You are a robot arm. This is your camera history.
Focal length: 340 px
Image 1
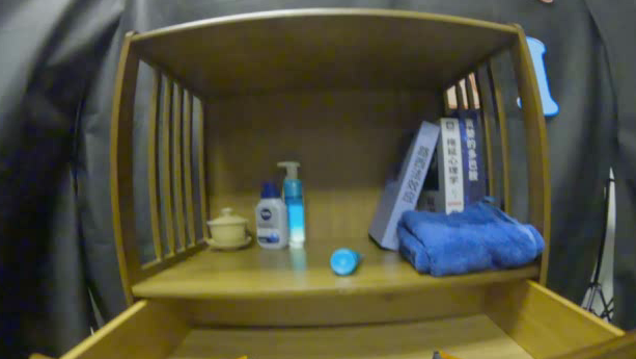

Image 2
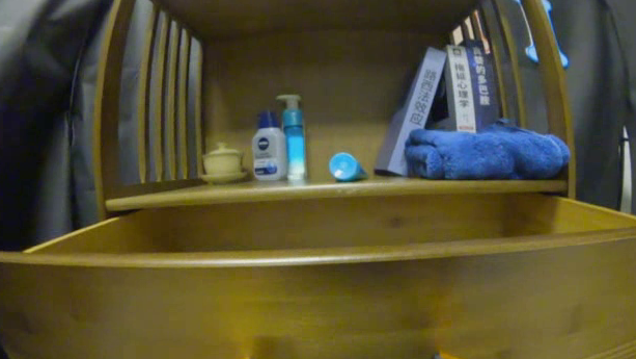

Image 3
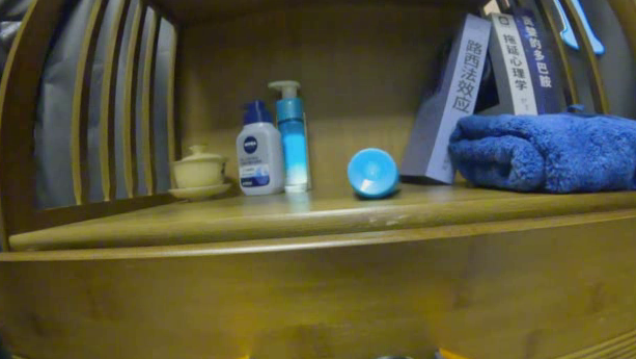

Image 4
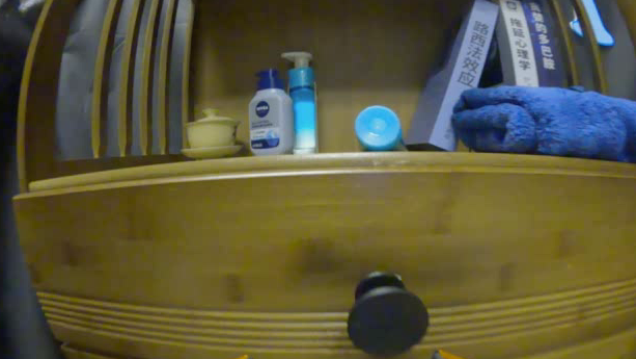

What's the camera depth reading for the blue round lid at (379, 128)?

About 23.0 centimeters.

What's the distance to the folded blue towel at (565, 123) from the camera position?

Estimated at 17.6 centimeters.

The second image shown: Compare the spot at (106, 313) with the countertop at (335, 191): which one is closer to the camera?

I'd say the spot at (106, 313).

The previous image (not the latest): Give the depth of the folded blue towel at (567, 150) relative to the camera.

Depth: 16.3 centimeters.

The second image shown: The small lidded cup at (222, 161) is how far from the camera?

About 58.5 centimeters.

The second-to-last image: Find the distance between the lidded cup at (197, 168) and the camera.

Maybe 42.5 centimeters.

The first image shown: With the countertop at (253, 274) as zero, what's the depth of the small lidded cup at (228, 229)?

The small lidded cup at (228, 229) sits 18.8 centimeters further back.

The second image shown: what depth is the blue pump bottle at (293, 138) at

Estimated at 61.1 centimeters.

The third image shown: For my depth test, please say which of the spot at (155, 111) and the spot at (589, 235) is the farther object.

The spot at (155, 111) sits farther back.

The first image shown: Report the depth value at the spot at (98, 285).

The depth is 67.3 centimeters.

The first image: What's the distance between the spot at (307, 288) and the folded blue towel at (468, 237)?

About 20.3 centimeters, straight-line.

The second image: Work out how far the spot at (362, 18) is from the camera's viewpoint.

About 62.7 centimeters from the camera.

